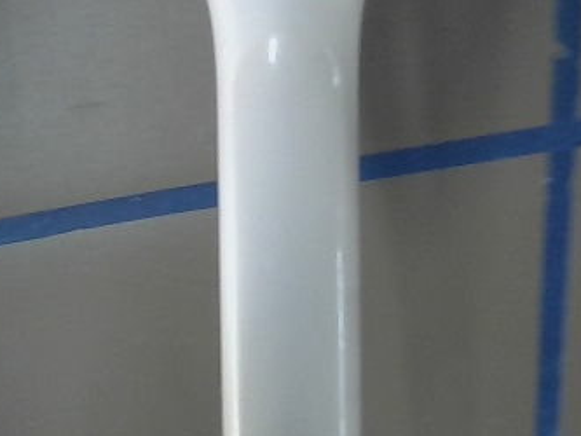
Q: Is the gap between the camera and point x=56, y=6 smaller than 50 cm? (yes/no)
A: yes
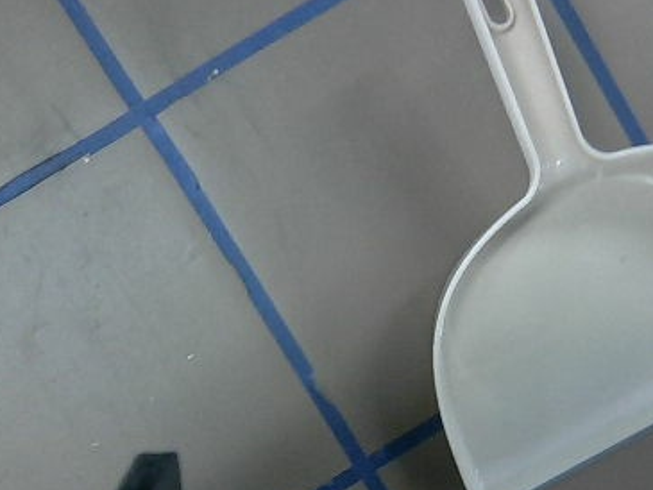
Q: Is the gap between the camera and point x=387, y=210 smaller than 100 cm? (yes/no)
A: yes
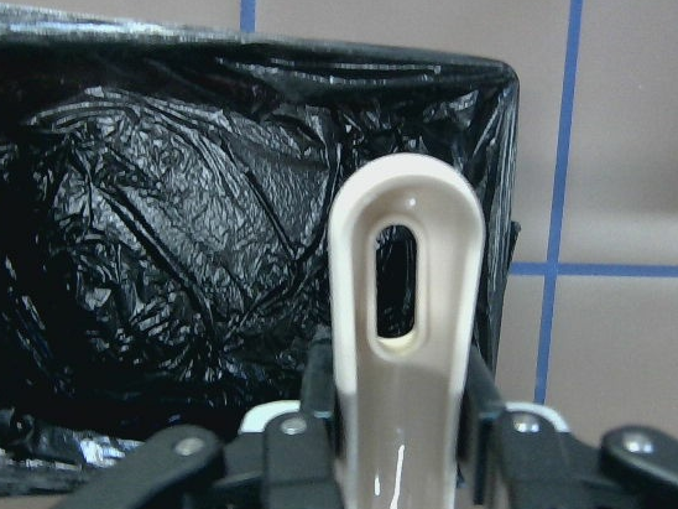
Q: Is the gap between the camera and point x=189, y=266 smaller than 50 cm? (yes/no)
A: yes
